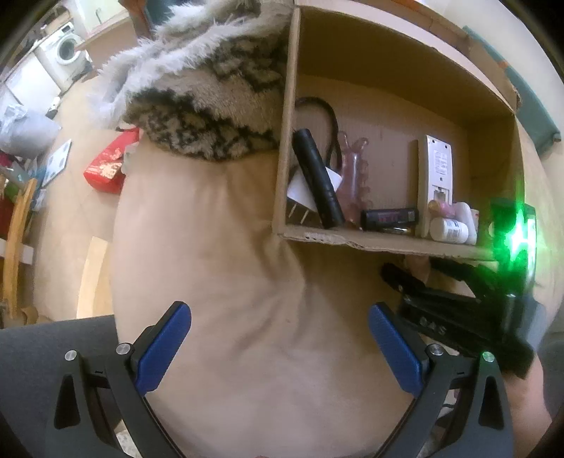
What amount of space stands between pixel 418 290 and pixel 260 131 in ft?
0.656

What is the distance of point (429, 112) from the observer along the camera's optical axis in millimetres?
198

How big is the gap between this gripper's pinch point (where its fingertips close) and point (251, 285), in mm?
61

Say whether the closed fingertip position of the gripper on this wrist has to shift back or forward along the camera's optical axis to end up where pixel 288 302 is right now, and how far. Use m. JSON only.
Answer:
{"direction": "forward", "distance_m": 0.054}

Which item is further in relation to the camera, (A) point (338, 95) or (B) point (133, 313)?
(A) point (338, 95)

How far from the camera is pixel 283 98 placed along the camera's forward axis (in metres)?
0.176

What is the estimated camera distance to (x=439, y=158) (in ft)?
0.611

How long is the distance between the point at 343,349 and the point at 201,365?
131 millimetres

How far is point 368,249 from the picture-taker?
0.117 m

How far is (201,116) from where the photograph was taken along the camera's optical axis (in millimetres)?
177

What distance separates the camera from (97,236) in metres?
0.630

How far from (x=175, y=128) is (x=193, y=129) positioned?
0.071 ft

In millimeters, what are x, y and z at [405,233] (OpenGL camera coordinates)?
(139, 6, -211)

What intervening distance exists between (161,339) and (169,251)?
0.431 ft

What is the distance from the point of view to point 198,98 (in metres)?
0.161

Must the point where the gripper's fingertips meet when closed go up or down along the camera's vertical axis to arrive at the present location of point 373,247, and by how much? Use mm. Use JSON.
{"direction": "up", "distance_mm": 30}

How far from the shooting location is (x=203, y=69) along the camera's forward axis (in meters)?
0.152

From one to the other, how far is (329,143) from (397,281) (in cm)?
14.8

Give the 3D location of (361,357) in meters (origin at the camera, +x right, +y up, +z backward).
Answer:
(0.077, -0.112, -0.175)

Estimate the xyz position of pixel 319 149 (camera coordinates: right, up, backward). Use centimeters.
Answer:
(3.9, 9.0, -20.3)

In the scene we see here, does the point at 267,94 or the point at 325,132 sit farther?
the point at 325,132

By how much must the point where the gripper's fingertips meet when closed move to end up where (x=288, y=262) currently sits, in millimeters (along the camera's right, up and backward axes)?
(8, 14, -62)

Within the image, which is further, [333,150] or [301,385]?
[333,150]

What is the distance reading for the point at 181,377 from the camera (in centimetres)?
15.9

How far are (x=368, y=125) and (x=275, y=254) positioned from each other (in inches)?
6.77
